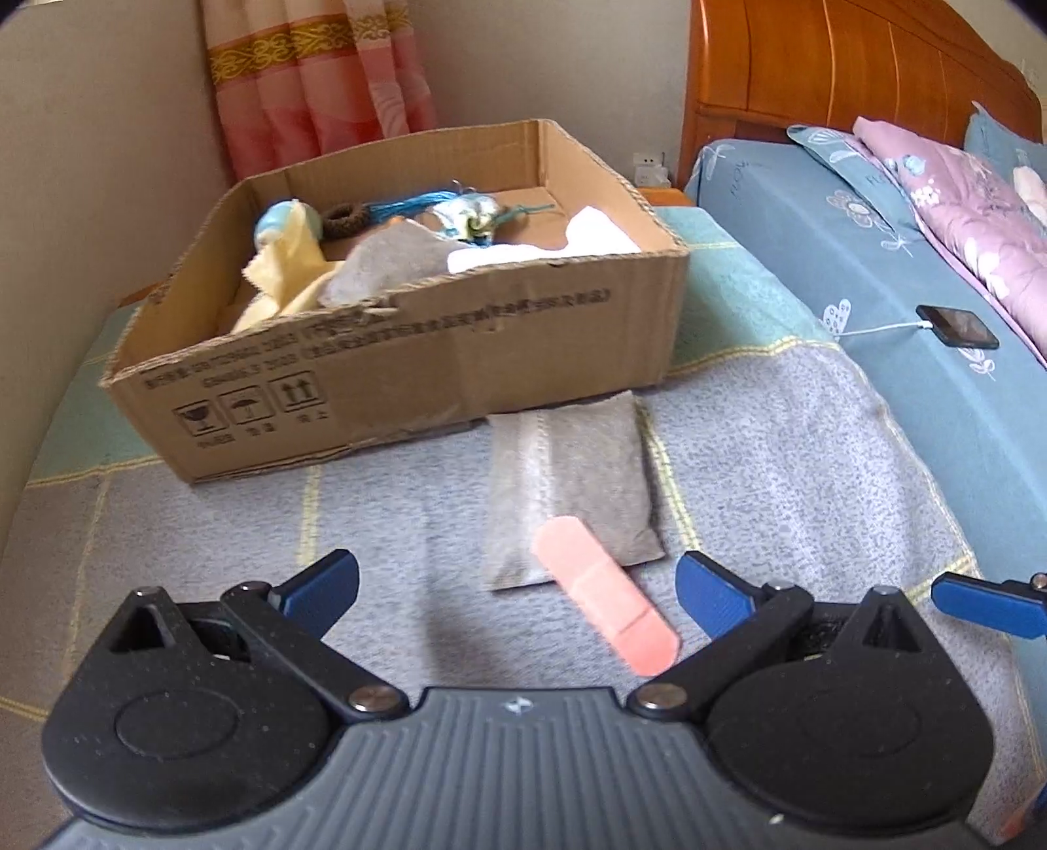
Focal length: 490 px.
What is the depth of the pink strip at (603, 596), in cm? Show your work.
Physical span ~ 2.1 cm
Edge pixels: (583, 614), (628, 576)
Apparent span = sqrt((628 - 583)**2 + (614 - 576)**2) = 59 px
Distance = focal length * physical span / apparent span = 490 * 2.1 / 59 = 17.4 cm
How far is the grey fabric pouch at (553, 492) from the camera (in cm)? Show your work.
Physical span ~ 6.4 cm
Edge pixels: (487, 504), (649, 476)
Apparent span = sqrt((649 - 487)**2 + (504 - 476)**2) = 164 px
Distance = focal length * physical span / apparent span = 490 * 6.4 / 164 = 19.1 cm
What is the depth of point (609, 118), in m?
0.98
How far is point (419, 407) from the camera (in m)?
0.20
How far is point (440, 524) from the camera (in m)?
0.19
